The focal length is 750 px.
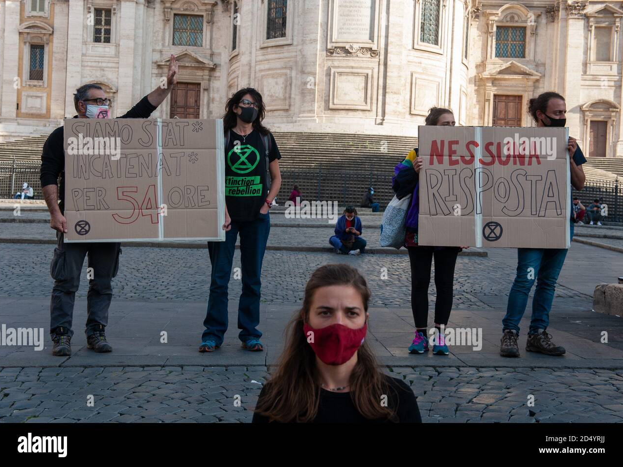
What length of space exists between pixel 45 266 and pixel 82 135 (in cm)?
609

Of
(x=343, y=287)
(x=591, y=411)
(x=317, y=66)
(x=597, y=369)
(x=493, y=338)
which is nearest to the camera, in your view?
(x=343, y=287)

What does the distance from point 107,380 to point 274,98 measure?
106 ft

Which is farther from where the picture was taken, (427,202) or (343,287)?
(427,202)

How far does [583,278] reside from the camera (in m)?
11.2

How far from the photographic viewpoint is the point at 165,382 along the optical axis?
4617mm

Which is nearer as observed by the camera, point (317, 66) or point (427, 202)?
point (427, 202)

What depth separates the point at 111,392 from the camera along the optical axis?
432 cm

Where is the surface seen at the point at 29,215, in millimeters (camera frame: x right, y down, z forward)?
(-8027, -515, 21294)

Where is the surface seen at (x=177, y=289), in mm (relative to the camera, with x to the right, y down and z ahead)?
(-1621, 680, 9054)

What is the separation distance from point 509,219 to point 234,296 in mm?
3988

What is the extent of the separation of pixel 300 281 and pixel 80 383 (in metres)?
5.84

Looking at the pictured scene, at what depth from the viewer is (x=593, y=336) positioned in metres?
6.57

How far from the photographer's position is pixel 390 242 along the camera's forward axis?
5528 millimetres

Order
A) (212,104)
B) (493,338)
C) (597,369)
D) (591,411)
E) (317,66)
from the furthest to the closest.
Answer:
(212,104) → (317,66) → (493,338) → (597,369) → (591,411)

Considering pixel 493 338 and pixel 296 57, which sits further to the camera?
pixel 296 57

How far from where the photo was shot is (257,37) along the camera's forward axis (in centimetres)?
3687

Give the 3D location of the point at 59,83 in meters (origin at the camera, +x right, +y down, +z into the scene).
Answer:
(-14.01, -8.35, 41.65)

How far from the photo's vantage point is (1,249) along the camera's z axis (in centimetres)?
1331

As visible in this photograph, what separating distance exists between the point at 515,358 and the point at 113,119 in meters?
3.45

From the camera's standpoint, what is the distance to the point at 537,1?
4225cm

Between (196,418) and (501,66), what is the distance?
41109mm

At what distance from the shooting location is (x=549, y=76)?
41.9 metres
